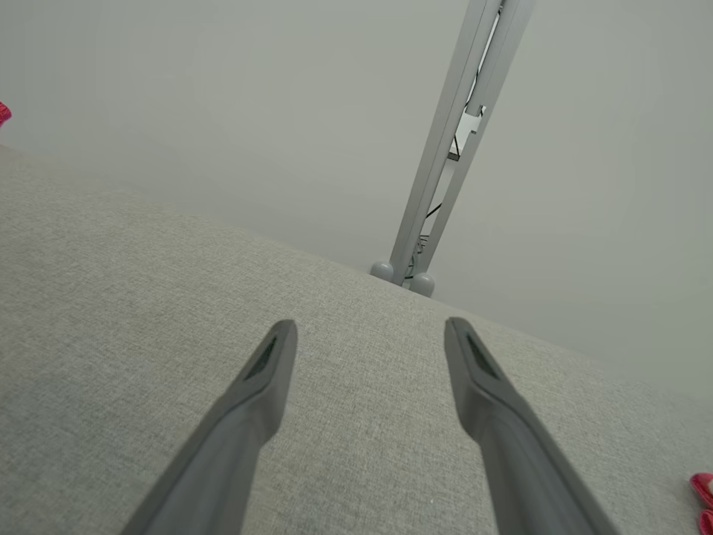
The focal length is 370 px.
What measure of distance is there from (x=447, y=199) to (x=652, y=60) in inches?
11.25

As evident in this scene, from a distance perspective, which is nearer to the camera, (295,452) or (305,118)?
(295,452)

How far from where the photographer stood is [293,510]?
136 millimetres

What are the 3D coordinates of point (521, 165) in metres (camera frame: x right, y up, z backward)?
(0.228, 0.141, -0.513)

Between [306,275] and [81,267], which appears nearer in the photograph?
[81,267]

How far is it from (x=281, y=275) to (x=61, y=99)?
672 millimetres

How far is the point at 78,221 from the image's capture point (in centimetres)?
28.3

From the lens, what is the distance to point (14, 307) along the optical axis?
0.19 metres

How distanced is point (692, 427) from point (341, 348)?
28.1 cm

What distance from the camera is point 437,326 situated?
0.944ft

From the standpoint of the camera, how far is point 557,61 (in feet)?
1.49

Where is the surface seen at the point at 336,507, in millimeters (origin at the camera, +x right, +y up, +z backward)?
(-9, -97, -141)

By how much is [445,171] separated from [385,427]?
0.45m

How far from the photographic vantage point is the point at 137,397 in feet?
0.53

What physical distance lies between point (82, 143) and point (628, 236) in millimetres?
928

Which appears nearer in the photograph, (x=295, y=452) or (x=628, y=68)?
(x=295, y=452)

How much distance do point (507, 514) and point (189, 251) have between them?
0.911 ft

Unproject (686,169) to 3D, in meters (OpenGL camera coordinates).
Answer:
(0.415, 0.124, -0.449)

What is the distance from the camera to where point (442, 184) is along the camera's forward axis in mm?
561

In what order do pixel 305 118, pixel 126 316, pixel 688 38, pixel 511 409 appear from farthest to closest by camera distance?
pixel 305 118
pixel 688 38
pixel 126 316
pixel 511 409

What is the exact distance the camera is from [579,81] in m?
0.45

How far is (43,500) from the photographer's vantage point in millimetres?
119

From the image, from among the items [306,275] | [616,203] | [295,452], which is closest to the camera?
[295,452]
